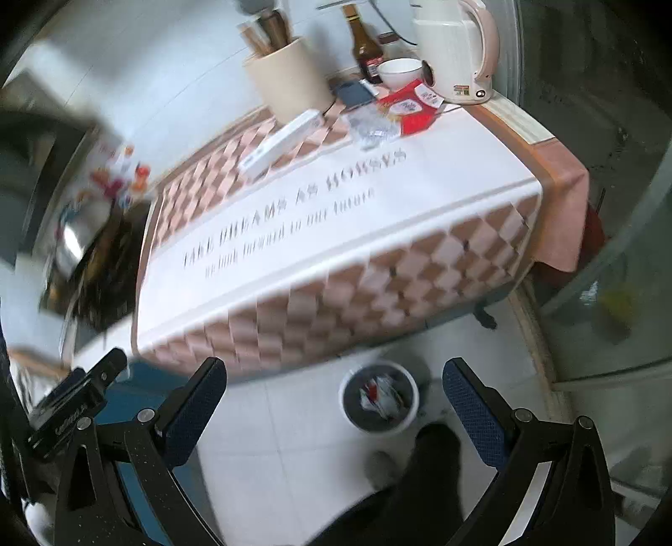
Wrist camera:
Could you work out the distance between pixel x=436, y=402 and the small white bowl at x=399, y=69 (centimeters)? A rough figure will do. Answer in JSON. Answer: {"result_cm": 107}
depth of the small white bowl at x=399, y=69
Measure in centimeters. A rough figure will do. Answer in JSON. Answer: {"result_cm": 40}
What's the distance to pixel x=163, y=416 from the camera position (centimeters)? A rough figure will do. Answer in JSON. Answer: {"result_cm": 7}
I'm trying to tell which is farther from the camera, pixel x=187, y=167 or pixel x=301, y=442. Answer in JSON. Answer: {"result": "pixel x=301, y=442"}
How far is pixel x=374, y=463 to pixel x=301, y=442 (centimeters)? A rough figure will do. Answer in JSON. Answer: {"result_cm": 35}
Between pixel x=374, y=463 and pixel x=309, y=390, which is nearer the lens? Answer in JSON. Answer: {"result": "pixel x=374, y=463"}
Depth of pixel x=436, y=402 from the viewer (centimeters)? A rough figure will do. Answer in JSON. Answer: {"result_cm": 89}
